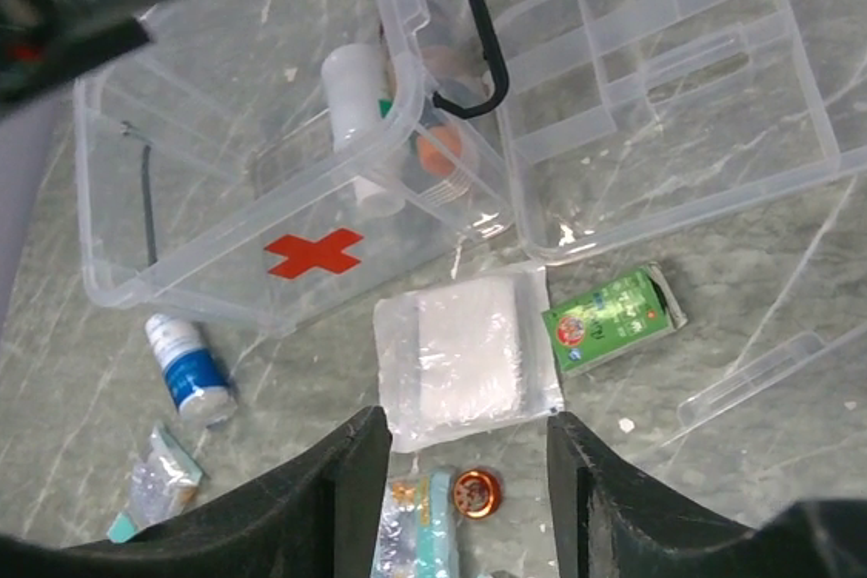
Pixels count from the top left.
Q1. How far forward until the jaws are level with the green packet @ (630, 309) in inches? Just the number.
A1. 4.5

Q2. Does the green packet @ (630, 309) appear on the left or right relative to the tool tip?
A2. right

